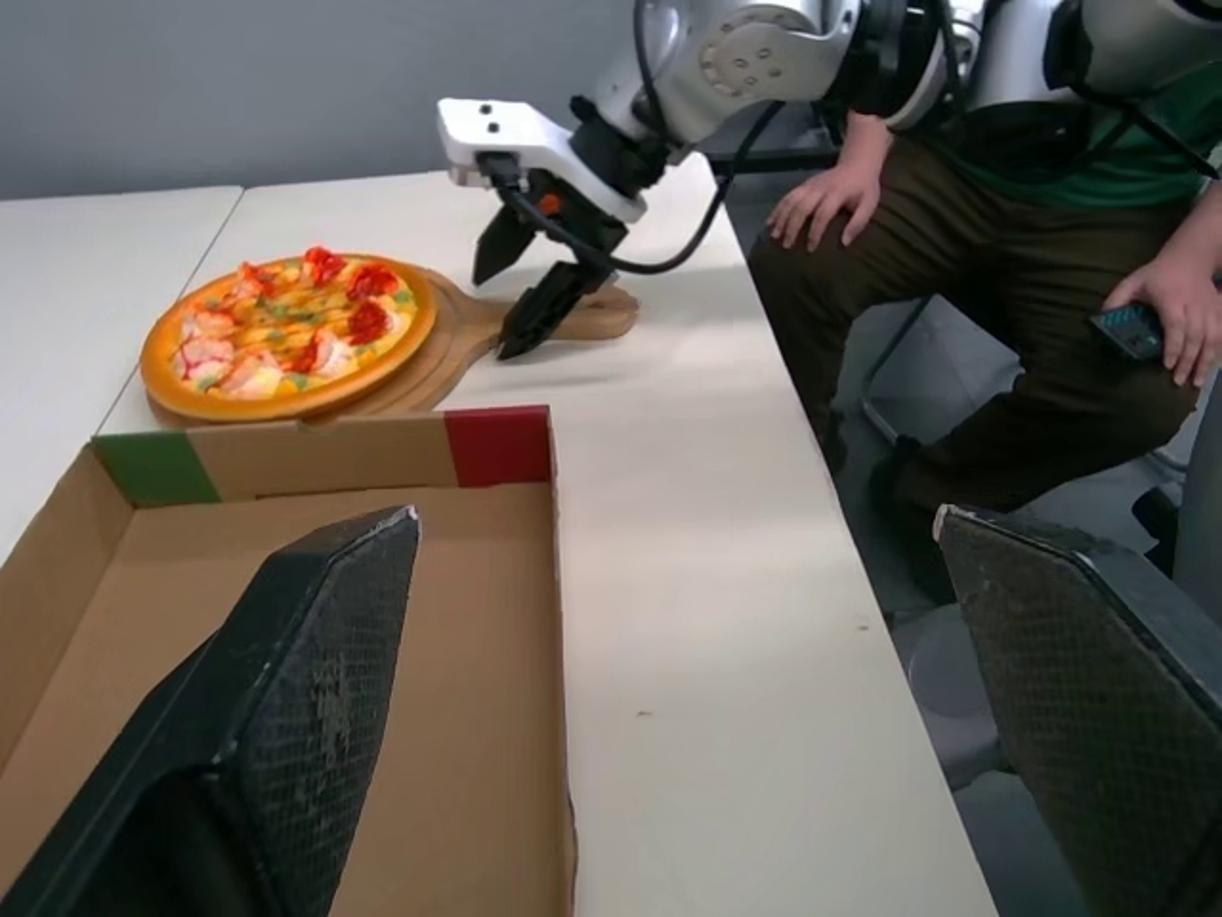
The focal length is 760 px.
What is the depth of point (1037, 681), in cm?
8.0
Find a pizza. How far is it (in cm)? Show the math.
Location: (277, 335)
Edge pixels: (142, 370), (430, 300)
Size in pixels = √((430 − 142)² + (370 − 300)²) = 296 px
Real size ≈ 15.7 cm
Depth = focal length × real size / size in pixels = 760 × 15.7 / 296 = 40.3 cm
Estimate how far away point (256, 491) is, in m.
0.375
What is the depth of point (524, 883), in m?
0.246
